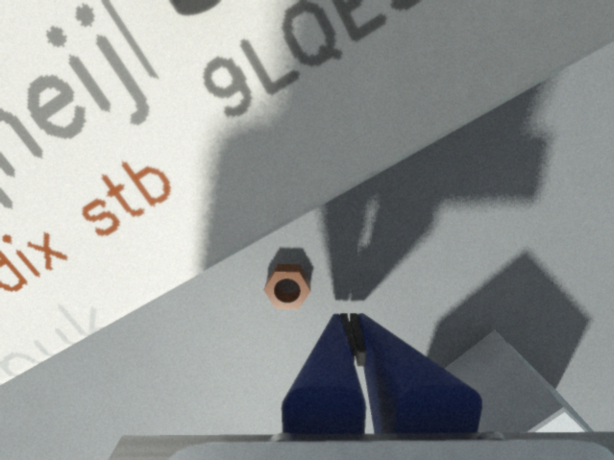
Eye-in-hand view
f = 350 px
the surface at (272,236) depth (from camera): 113 millimetres
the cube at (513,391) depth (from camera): 99 millimetres
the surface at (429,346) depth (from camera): 123 millimetres
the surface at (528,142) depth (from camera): 103 millimetres
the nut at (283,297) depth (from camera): 115 millimetres
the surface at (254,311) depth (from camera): 120 millimetres
